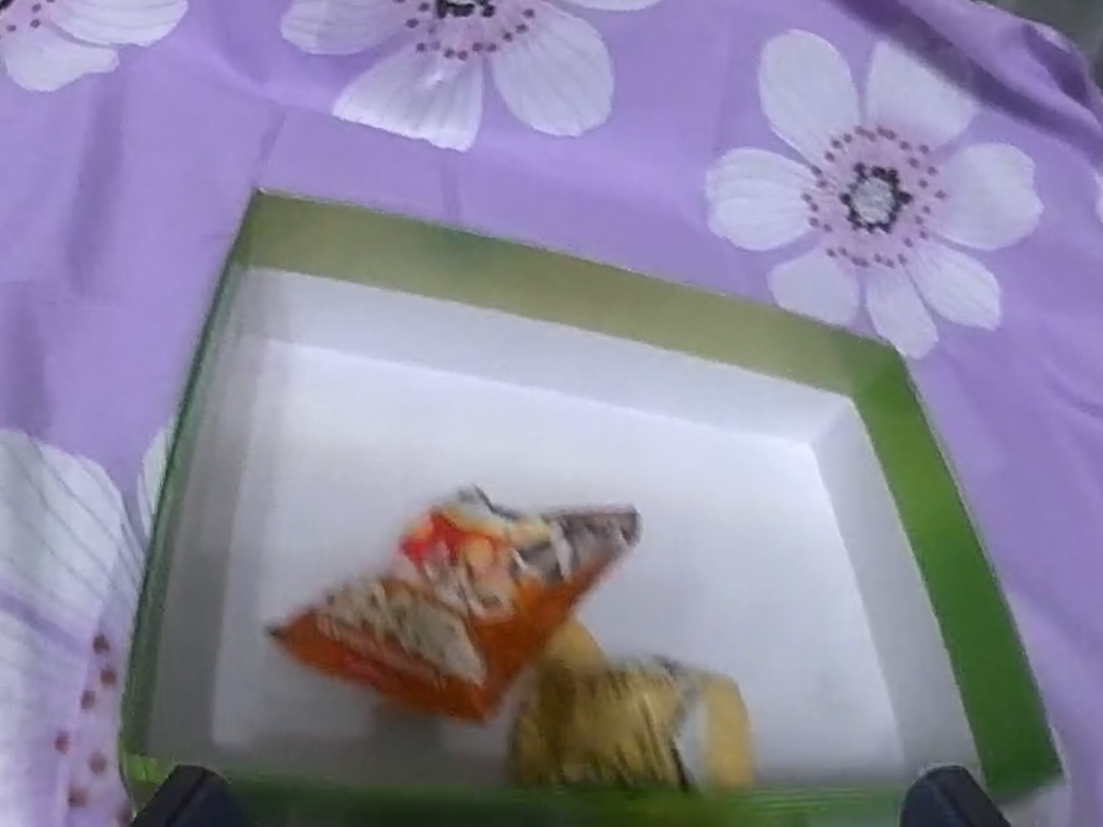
Is the orange panda snack bag located at (x=437, y=632) under 0.1 meters across? Answer yes or no.
yes
Which is it for the box located at (x=382, y=365) to reach the orange panda snack bag located at (x=437, y=632): farther from the camera, or closer to it?
closer
If the orange panda snack bag located at (x=437, y=632) is your reference, is the box located at (x=382, y=365) up or down in this image?
up
